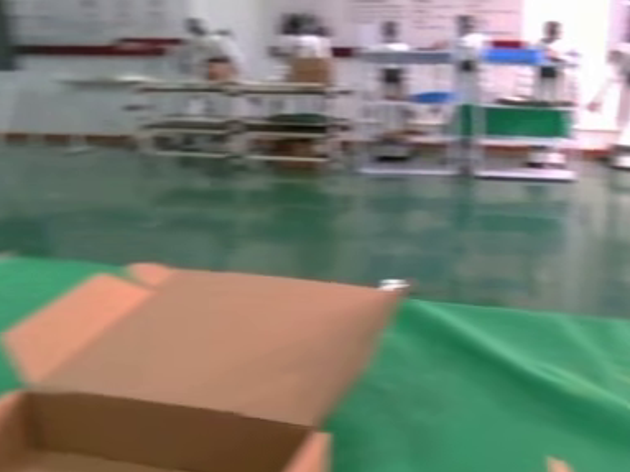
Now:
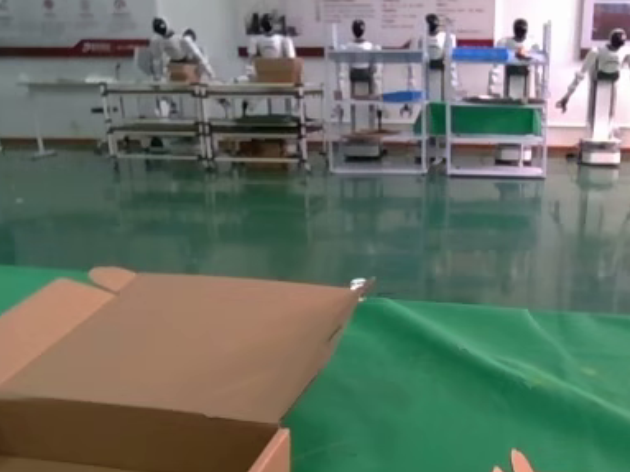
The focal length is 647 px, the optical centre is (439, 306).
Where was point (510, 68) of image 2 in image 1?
[542, 70]
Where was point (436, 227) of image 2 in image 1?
[463, 229]
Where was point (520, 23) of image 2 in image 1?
[552, 25]
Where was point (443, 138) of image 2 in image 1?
[472, 140]
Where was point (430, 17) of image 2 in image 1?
[461, 18]
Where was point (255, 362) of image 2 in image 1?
[292, 362]
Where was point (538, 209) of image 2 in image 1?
[566, 212]
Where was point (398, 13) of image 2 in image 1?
[430, 14]
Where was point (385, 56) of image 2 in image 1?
[416, 57]
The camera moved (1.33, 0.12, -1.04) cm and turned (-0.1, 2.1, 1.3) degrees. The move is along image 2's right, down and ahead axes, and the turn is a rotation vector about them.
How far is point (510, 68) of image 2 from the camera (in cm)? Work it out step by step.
In image 1: (542, 70)
Lens distortion: small
Corrected for the turn = (542, 70) rotated by (0.1, -2.1, -1.3) degrees = (513, 68)
Parallax in x = 513 - 510 = 3 px, too small to triangulate
Depth ~ 469.0 cm
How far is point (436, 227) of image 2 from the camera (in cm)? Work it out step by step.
In image 1: (463, 229)
Lens distortion: small
Corrected for the turn = (463, 229) rotated by (0.1, -2.1, -1.3) degrees = (438, 228)
Parallax in x = 438 - 436 = 2 px, too small to triangulate
Depth ~ 380.9 cm
